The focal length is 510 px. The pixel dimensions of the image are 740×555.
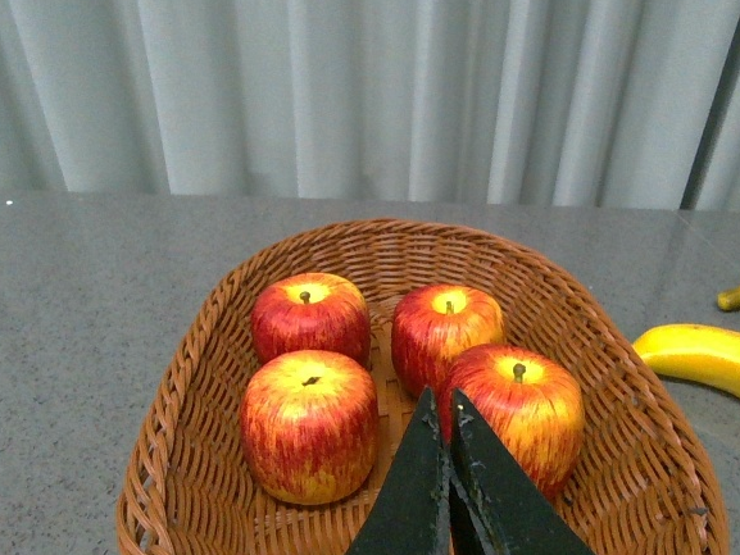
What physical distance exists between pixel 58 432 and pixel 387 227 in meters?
0.26

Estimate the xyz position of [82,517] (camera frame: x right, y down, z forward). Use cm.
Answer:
(-14.6, 12.2, 26.0)

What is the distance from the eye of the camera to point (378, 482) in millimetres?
261

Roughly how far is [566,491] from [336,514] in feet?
0.39

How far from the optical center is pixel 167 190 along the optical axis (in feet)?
2.27

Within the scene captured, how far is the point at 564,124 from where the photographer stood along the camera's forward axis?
61.5 centimetres

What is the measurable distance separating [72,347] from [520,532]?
1.313ft

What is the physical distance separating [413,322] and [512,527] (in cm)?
22.4

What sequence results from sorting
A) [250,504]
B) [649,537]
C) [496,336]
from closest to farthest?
1. [649,537]
2. [250,504]
3. [496,336]

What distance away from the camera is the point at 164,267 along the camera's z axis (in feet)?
1.61

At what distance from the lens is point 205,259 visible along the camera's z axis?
1.650 feet

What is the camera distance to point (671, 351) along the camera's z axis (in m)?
0.34

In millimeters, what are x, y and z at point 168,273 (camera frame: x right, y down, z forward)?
(-187, -3, 480)

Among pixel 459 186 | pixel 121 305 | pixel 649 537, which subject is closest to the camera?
pixel 649 537

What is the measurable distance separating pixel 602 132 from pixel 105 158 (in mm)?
613

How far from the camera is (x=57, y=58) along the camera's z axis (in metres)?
0.58

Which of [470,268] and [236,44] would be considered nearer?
[470,268]

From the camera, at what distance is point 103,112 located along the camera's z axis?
2.080 ft

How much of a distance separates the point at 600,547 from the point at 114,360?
12.87 inches

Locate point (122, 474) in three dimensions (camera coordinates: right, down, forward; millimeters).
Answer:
(-137, 109, 283)

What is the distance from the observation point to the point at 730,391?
0.33 metres

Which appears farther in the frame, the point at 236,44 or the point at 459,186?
the point at 459,186
